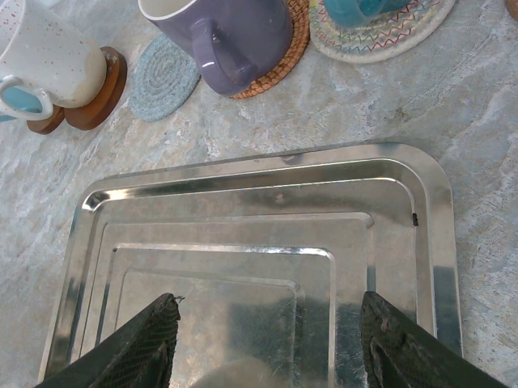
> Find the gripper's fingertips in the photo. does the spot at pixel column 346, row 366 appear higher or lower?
Lower
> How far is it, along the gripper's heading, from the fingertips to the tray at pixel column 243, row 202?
Roughly 5.7 in
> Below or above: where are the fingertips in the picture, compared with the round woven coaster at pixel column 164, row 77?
Below
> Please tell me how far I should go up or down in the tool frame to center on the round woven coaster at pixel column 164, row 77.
Up by 1.6 in
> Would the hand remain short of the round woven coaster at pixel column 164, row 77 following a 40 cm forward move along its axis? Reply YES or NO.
NO
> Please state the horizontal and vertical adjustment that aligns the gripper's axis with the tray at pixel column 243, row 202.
Left by 0.7 in, down by 1.5 in
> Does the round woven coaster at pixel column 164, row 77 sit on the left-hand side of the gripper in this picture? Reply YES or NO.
YES
